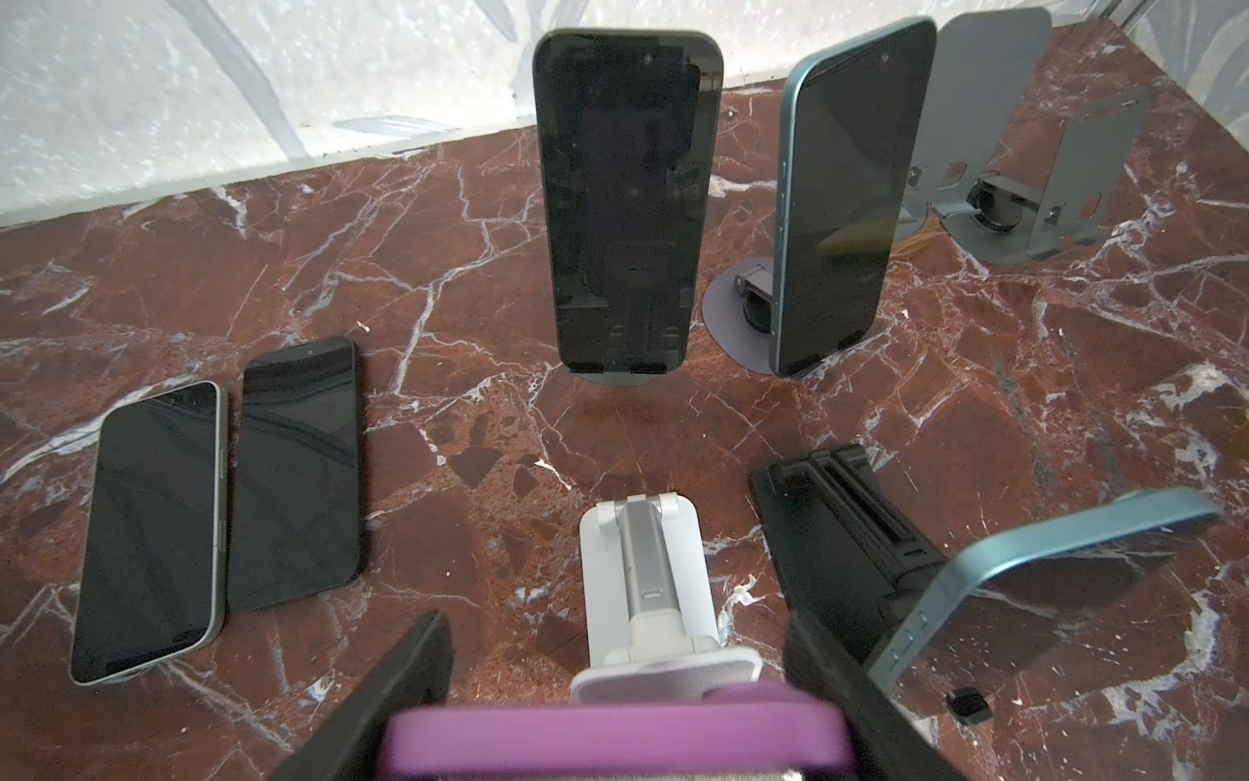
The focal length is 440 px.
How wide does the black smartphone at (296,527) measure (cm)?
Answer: 7.4 cm
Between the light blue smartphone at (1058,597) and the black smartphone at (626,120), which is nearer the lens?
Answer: The light blue smartphone
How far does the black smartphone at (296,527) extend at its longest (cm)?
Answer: 14.6 cm
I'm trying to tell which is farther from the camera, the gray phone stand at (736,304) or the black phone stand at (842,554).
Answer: The gray phone stand
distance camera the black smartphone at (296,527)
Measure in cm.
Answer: 24.8 cm
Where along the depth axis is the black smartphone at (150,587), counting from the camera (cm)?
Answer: 23.7 cm
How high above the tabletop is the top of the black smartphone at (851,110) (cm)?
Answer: 15.9 cm
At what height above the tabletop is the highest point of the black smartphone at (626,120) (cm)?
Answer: 16.4 cm
